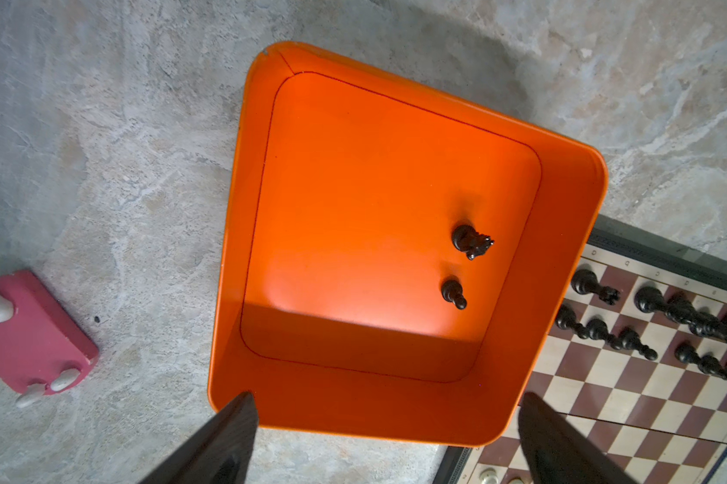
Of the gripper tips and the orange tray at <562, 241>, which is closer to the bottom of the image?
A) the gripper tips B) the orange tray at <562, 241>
A

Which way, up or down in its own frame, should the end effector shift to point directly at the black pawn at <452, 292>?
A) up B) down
B

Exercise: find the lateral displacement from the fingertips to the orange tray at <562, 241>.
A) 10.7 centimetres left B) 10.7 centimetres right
B

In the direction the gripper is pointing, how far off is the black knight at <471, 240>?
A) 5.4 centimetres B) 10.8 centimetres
B

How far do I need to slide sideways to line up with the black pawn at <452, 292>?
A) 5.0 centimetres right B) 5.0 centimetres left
A

